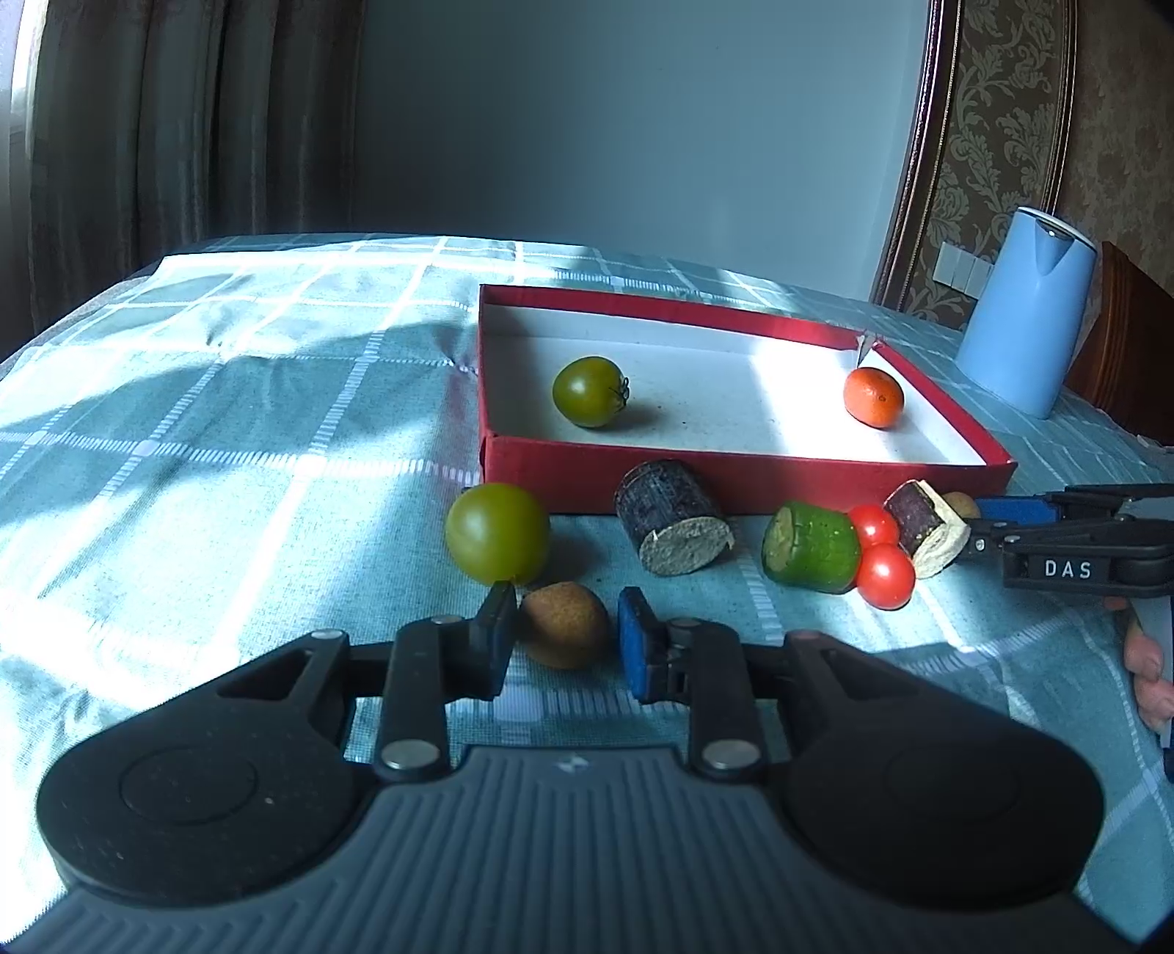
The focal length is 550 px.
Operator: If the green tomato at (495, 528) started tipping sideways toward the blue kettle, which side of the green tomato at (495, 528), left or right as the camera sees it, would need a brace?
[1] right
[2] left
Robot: 1
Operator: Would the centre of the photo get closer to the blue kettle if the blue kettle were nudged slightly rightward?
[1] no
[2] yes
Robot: 1
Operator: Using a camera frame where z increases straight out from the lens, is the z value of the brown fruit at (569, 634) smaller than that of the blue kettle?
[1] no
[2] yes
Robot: 2
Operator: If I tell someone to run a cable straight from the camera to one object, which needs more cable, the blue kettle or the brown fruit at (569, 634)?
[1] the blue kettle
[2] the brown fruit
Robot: 1
